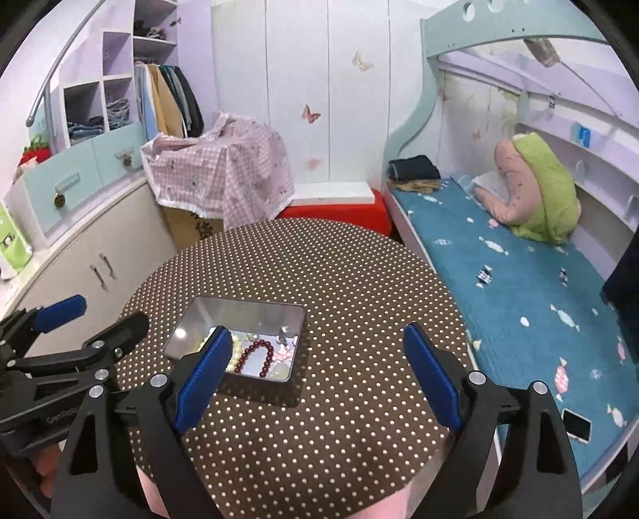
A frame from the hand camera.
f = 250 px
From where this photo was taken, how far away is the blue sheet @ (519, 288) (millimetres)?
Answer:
About 716 millimetres.
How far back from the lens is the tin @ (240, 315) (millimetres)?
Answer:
About 294 millimetres.
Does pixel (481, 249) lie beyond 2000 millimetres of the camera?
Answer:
No.
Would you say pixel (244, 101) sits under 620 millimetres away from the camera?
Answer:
No.
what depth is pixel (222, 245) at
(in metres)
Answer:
About 0.502 metres.
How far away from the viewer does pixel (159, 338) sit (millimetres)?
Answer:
About 307 millimetres.
